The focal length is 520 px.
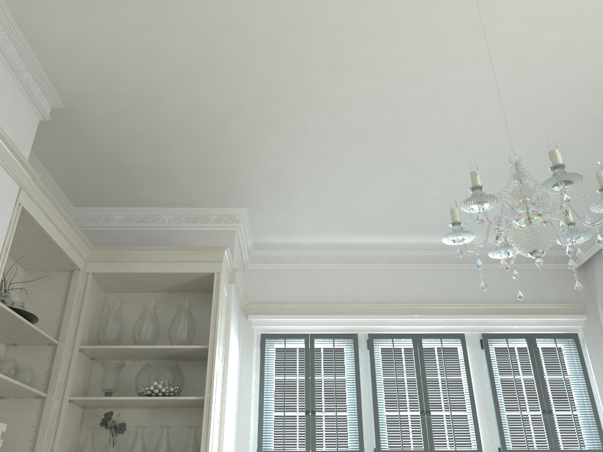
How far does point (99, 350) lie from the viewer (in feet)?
11.5

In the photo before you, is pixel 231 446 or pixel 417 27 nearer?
pixel 417 27

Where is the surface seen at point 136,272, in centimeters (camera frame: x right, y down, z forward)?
(-115, 32, 364)

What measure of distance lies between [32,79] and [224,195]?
1611 millimetres

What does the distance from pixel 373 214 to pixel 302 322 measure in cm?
118

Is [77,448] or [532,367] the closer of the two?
[77,448]

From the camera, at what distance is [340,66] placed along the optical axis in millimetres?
2895

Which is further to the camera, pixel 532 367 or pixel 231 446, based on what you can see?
pixel 532 367

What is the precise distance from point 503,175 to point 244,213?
6.67 ft

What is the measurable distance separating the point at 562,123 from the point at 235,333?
2.80 metres

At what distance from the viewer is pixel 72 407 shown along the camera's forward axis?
3384 mm

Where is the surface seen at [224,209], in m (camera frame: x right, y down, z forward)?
(-0.63, -0.14, 4.27)

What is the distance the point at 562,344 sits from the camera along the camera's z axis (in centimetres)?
471

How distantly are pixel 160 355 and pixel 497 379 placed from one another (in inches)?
111

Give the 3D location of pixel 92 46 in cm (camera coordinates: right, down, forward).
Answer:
(-110, -95, 276)

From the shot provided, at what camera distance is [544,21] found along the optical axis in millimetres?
2632

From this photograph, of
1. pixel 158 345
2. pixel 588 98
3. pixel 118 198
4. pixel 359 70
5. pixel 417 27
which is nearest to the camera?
pixel 417 27

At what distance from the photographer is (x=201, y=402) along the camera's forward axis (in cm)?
342

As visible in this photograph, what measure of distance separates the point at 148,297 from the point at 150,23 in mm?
2090

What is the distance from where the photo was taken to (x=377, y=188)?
13.2 feet

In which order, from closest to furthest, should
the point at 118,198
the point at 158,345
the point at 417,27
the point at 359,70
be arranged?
the point at 417,27 → the point at 359,70 → the point at 158,345 → the point at 118,198

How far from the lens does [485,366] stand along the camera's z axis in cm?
460

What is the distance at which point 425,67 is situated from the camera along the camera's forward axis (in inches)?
114
